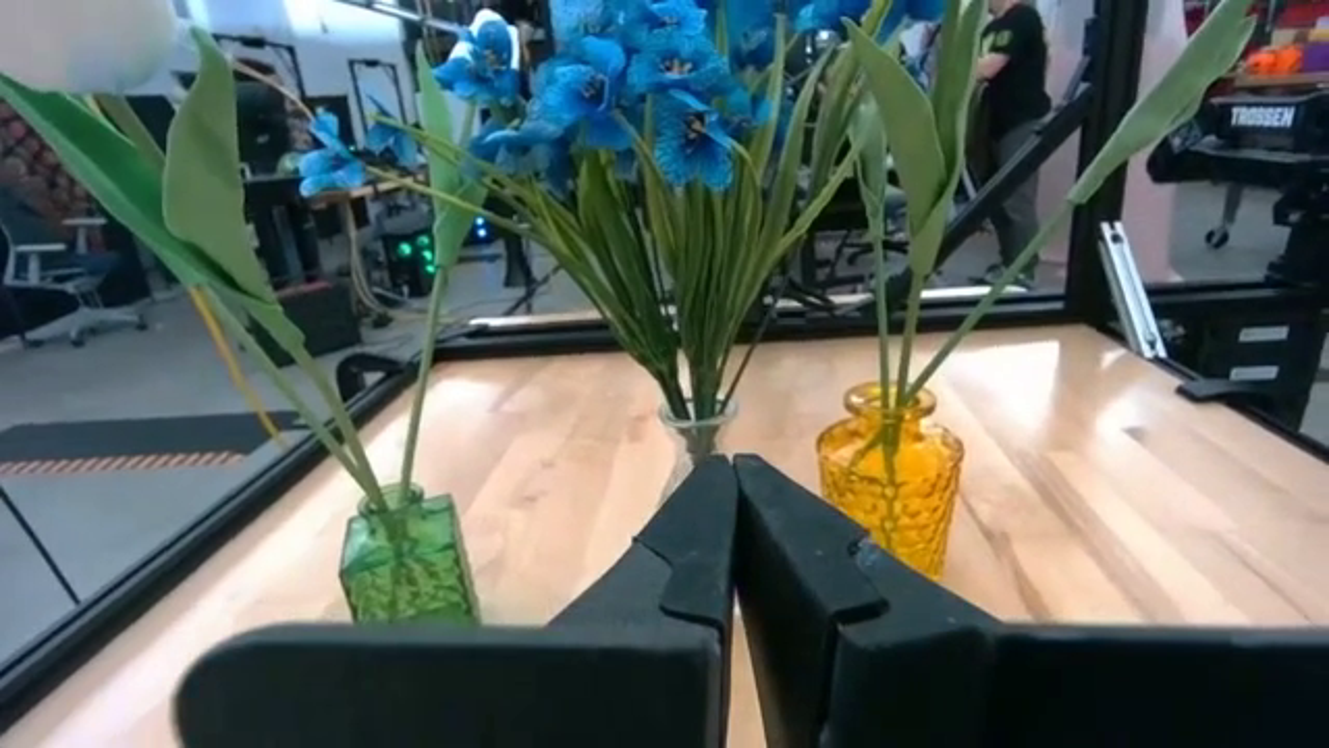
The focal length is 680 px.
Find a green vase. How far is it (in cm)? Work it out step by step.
Location: (408, 582)
Endpoints: (343, 554), (464, 554)
Size in the image = 464 − 343 = 121 px
Actual size ≈ 5.2 cm
Depth = focal length × actual size / size in the image = 680 × 5.2 / 121 = 29.2 cm
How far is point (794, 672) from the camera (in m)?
0.071
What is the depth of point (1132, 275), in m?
0.647
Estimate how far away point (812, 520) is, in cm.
8.0
